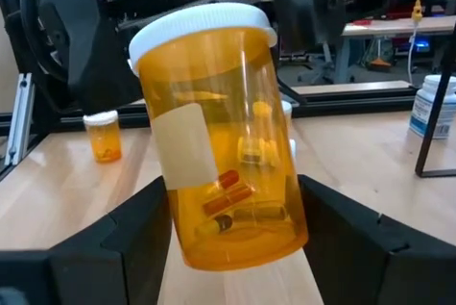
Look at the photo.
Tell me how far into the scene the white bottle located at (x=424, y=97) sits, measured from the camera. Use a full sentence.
In camera coordinates, the white bottle located at (x=424, y=97) has a depth of 44.0cm.
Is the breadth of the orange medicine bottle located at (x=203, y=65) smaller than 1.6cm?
Nope.
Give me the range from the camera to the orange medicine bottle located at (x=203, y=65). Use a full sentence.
Seen from the camera, the orange medicine bottle located at (x=203, y=65) lies at a depth of 8.2cm.
